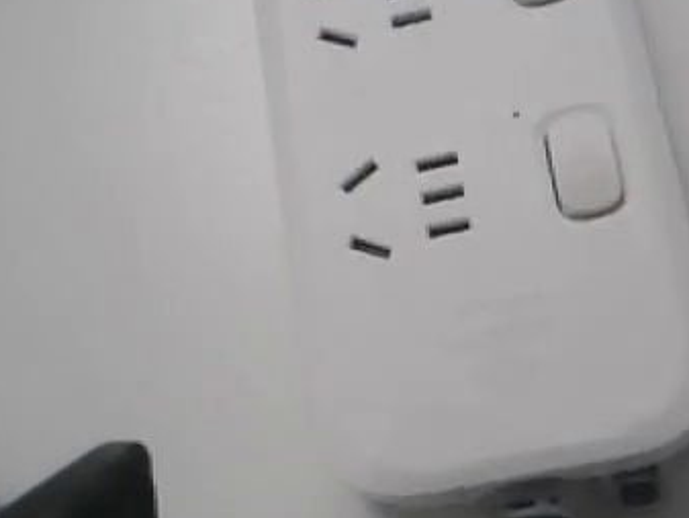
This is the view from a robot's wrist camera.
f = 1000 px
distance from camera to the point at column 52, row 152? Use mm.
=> 251 mm from the camera.
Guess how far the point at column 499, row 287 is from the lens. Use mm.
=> 165 mm, roughly.
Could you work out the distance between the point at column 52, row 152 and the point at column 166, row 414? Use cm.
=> They're about 7.2 cm apart.
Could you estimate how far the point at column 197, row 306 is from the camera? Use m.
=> Close to 0.223 m.
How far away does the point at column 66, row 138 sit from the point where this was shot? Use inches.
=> That's 9.9 in.
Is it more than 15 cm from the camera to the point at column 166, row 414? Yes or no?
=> Yes.
